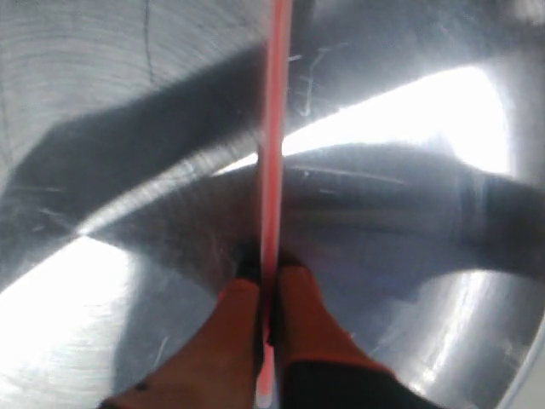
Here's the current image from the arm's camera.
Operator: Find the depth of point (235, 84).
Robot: 9.9 centimetres
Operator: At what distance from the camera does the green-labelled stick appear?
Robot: No green-labelled stick in view
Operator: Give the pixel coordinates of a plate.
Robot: (102, 103)
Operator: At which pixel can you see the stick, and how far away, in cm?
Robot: (274, 128), 10.3 centimetres
